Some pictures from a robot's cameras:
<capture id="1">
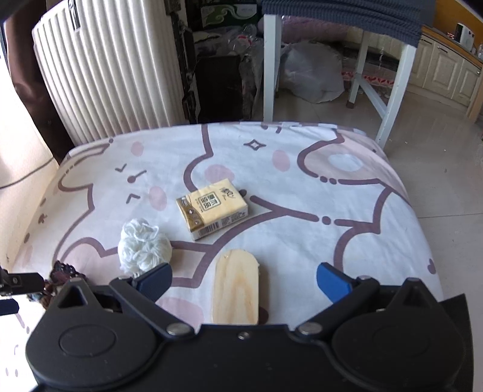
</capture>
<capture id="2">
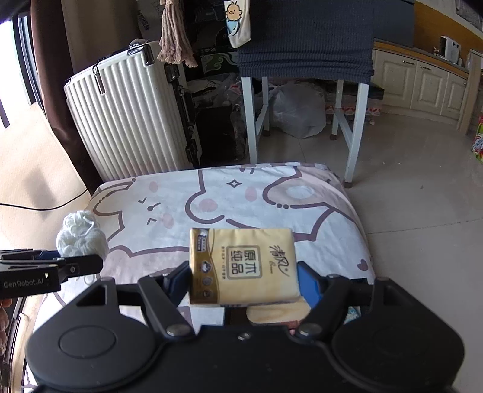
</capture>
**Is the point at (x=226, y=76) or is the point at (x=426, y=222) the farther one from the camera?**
The point at (x=226, y=76)

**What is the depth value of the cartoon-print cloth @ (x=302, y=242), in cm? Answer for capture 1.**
26.3 cm

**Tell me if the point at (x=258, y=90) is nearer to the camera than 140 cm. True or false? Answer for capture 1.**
True

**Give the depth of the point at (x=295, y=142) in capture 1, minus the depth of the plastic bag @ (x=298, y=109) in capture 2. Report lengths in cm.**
-56.9 cm

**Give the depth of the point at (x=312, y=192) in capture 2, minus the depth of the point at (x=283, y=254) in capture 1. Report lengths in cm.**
25.7 cm

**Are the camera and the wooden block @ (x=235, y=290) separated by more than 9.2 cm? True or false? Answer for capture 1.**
True

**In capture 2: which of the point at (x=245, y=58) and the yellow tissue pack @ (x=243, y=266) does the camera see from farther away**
The point at (x=245, y=58)

